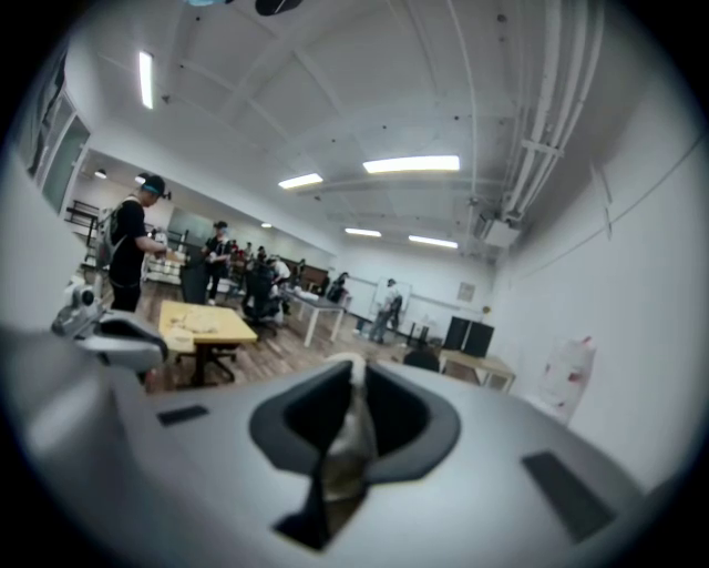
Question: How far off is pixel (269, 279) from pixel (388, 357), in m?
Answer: 2.737

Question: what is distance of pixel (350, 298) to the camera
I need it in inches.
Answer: 259.6

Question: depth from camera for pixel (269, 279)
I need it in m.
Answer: 2.343

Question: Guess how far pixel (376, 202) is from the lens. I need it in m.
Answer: 4.266

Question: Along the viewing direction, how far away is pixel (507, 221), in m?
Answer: 2.110

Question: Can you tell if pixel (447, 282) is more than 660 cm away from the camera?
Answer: no

